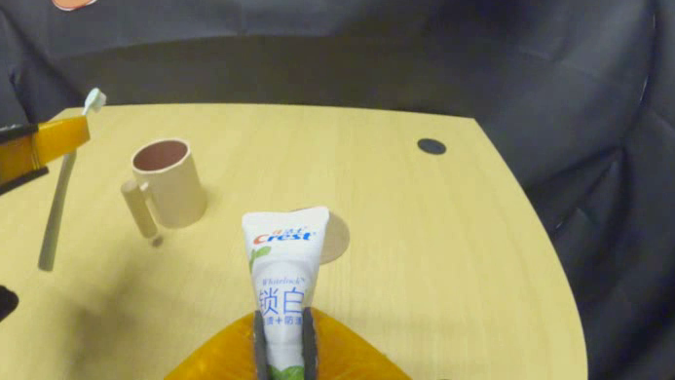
**At what distance from the camera does the toothpaste at (x=284, y=277) appear in centimetres?**
14.5

**Looking at this photo, is pixel (x=58, y=110) or the counter at (x=464, y=277) farther from where the picture was taken?**
pixel (x=58, y=110)

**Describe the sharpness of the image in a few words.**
Slightly soft and low-resolution.

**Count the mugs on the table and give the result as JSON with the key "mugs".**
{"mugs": 1}

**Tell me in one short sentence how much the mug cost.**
The photo can't show what the mug cost.

